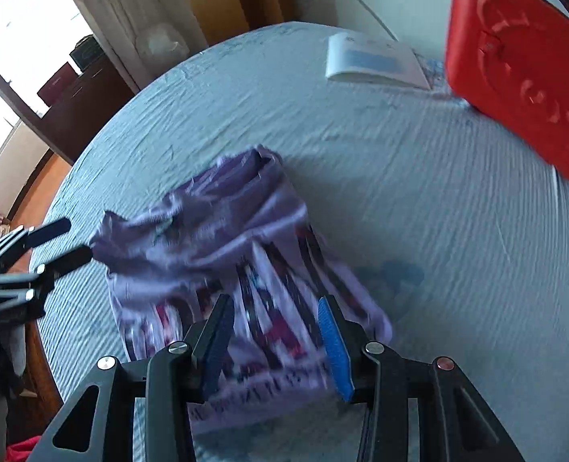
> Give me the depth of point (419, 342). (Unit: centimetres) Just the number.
17.0
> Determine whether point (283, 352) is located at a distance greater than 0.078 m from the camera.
yes
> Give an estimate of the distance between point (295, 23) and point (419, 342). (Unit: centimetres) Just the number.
69.7
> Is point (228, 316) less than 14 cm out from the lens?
yes
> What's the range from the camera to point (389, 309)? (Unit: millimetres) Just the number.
187
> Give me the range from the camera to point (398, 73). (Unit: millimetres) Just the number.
301
